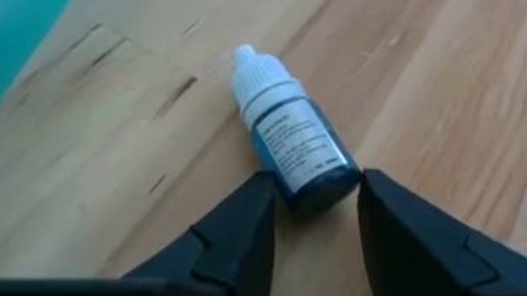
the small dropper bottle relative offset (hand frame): 0.007 metres to the left; 0.014 metres up; 0.003 metres forward
